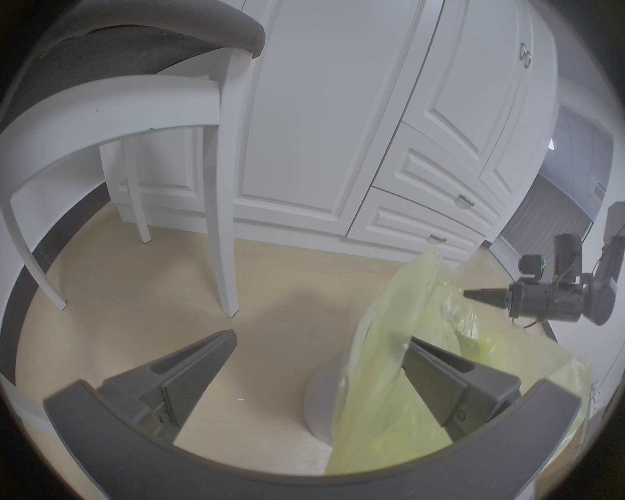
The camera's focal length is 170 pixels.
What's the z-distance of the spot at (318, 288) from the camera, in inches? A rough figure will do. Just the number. 18
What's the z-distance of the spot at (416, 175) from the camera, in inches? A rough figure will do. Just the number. 16
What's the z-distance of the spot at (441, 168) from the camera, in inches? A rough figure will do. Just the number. 15
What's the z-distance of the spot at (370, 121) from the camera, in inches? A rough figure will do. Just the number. 12
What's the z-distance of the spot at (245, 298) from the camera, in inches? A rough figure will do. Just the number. 15
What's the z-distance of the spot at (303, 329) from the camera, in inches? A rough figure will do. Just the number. 14
